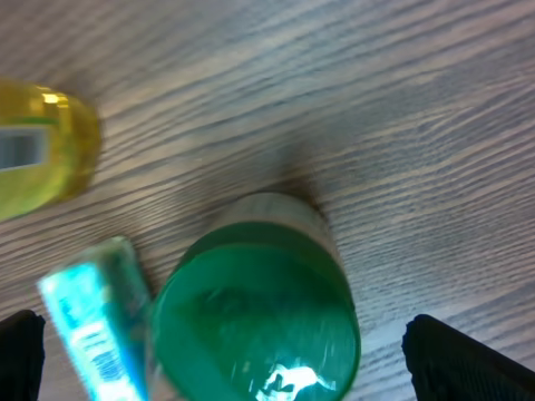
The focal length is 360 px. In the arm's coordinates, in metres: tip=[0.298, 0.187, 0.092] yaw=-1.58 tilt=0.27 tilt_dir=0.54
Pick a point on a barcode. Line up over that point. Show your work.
Barcode: at (16, 144)
Where the gripper would land: (238, 314)
Offset right in the picture ≈ -0.091 m
Offset up in the picture ≈ 0.045 m
Picture right, in the arm's axes = (cos(yaw), sin(yaw)) = (cos(-1.58), sin(-1.58)) = (-0.009, -1.000)
Picture up, in the arm's axes = (-sin(yaw), cos(yaw)) = (1.000, -0.009)
Move = offset right * picture right + offset up * picture up = -0.091 * (-0.009, -1.000) + 0.045 * (1.000, -0.009) = (0.046, 0.091) m
Target = tip + move = (0.298, 0.187) + (0.046, 0.091) = (0.344, 0.278) m
Length of the move = sqrt(0.046^2 + 0.091^2) = 0.102 m
Lined up before moving (within 0.02 m)? 0.102 >= 0.02, so no
